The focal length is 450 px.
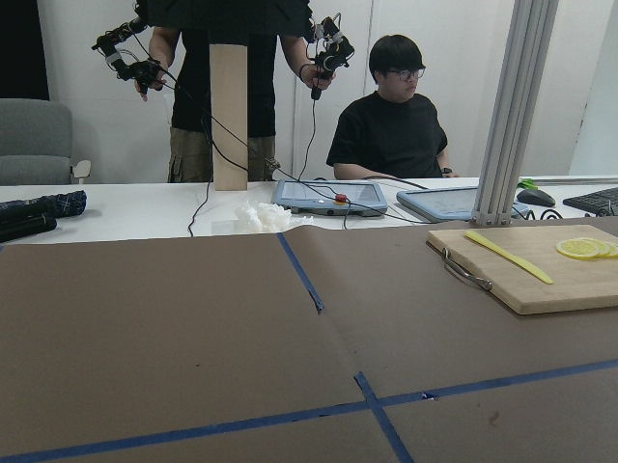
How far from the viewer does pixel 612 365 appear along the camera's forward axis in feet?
1.493

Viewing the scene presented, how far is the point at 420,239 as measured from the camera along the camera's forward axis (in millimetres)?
745

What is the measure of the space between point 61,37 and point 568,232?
89.72 inches

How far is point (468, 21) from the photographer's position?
2.670 metres

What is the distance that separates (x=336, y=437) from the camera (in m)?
0.350

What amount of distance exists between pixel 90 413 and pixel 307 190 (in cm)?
94.4

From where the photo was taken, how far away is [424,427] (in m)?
0.364

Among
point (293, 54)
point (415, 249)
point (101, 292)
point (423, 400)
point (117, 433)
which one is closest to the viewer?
point (117, 433)

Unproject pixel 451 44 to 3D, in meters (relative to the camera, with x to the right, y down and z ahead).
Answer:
(0.851, -1.137, 2.691)

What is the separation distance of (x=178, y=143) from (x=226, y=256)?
1009 mm

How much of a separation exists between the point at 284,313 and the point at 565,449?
29.2 centimetres

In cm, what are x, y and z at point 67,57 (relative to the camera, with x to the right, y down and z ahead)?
(-115.5, -84.4, 213.2)

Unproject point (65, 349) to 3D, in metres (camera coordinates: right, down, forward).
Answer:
(-0.235, 0.111, 0.431)

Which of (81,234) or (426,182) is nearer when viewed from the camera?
(81,234)

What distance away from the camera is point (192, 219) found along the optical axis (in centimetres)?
106.3

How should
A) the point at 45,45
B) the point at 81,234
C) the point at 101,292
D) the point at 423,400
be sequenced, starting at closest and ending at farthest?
the point at 423,400 < the point at 101,292 < the point at 81,234 < the point at 45,45

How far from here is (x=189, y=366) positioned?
419 millimetres

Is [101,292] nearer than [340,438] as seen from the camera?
No

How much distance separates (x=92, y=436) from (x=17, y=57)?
7.372 feet

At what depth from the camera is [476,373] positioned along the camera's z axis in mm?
432

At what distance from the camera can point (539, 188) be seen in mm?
1539

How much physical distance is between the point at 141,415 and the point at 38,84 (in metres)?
2.229

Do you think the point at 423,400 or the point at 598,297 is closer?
the point at 423,400
